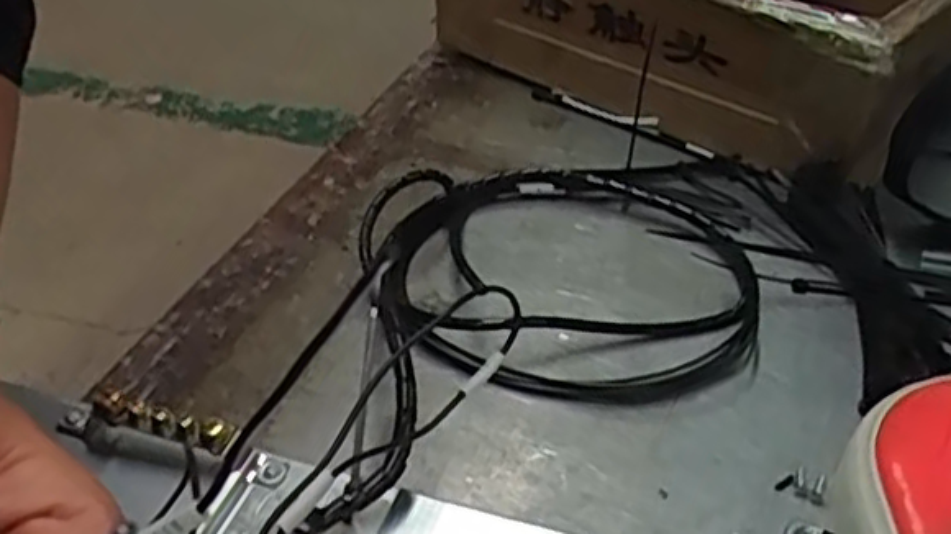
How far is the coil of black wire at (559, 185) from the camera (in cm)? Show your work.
Edge pixels: (361, 267), (760, 297)
Physical span ≈ 20.9 cm
Apparent span = √((760 − 361)² + (297 − 267)²) = 400 px
Focal length ≈ 960 px
Distance = focal length × physical span / apparent span = 960 × 20.9 / 400 = 50.2 cm
